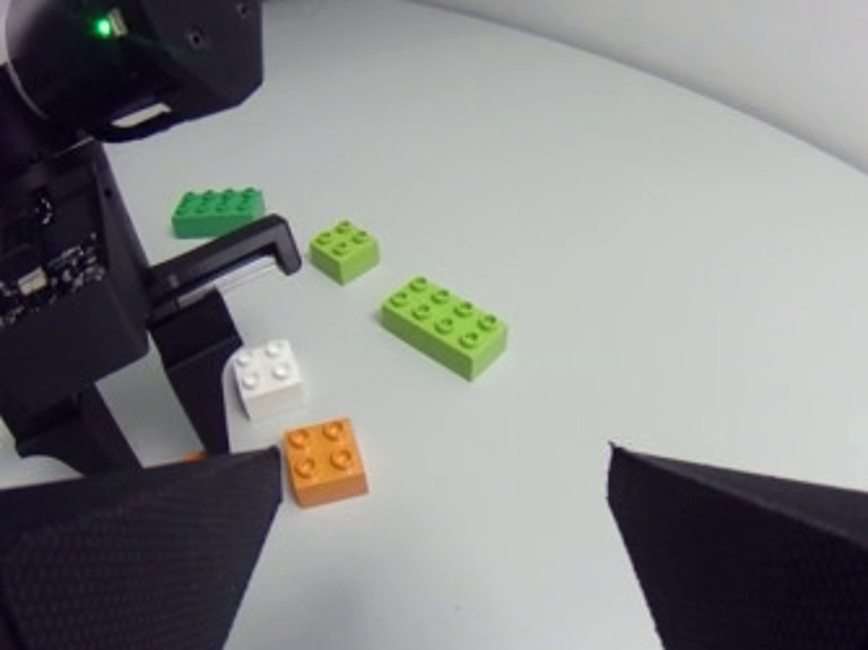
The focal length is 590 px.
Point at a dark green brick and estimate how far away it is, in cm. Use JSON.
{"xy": [219, 211], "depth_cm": 38.8}
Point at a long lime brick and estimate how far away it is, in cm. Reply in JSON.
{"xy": [443, 321], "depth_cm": 31.0}
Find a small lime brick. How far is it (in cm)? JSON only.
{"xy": [339, 250], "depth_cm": 35.1}
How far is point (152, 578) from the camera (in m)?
0.066
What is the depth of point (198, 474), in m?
0.082
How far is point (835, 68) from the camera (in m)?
0.499
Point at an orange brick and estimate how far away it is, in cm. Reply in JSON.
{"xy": [326, 458], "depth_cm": 24.8}
